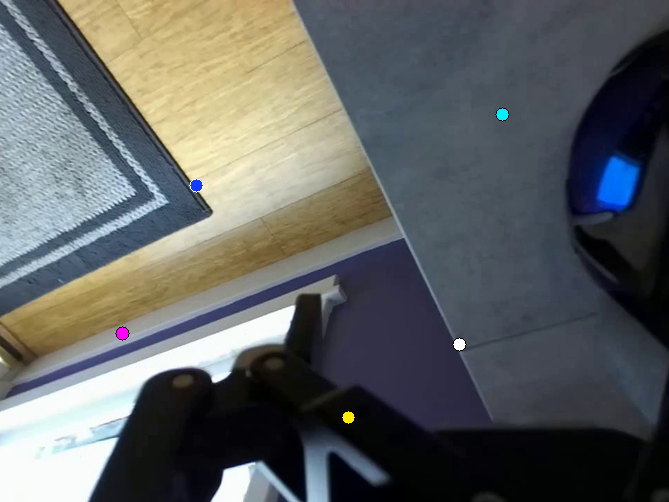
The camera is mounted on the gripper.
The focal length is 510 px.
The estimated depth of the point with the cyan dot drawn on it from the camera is 215 mm.
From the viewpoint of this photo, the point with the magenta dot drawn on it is 1355 mm away.
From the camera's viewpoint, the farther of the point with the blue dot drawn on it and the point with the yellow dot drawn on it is the point with the blue dot drawn on it.
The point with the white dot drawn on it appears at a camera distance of 290 mm.
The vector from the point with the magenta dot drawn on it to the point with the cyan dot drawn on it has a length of 1325 mm.
